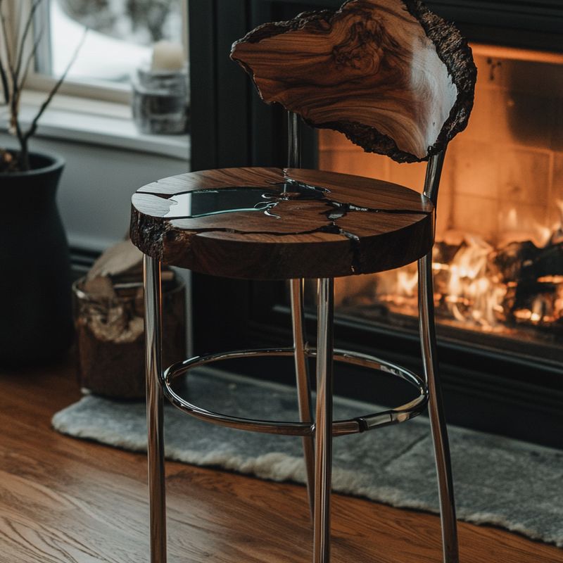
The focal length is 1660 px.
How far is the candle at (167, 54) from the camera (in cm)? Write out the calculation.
Edge pixels: (150, 60), (185, 60)
Real size ~ 8.4 cm
Size in the image = 185 - 150 = 35 px
Depth = focal length * real size / size in the image = 1660 * 8.4 / 35 = 398.4 cm
